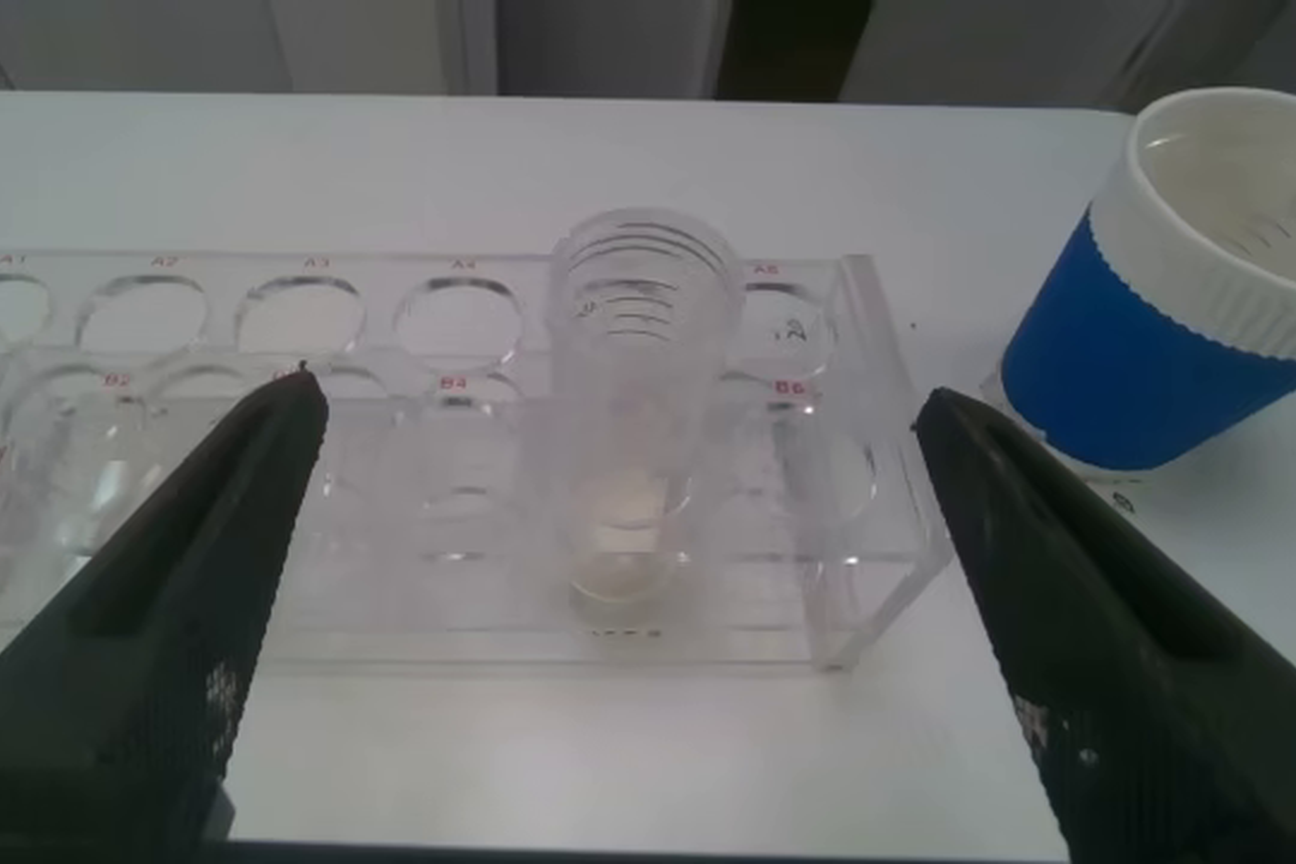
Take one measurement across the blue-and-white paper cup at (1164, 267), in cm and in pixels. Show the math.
Real size ≈ 9.7 cm
Edges: (1164, 99), (1164, 462)
Apparent size = 462 - 99 = 363 px
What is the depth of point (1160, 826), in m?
0.073
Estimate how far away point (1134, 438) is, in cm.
21.4
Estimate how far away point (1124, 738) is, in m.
0.078
